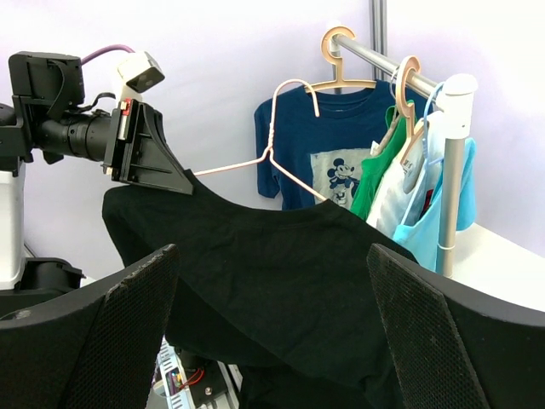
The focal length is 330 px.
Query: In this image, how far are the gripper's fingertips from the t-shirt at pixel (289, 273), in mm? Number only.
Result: 263
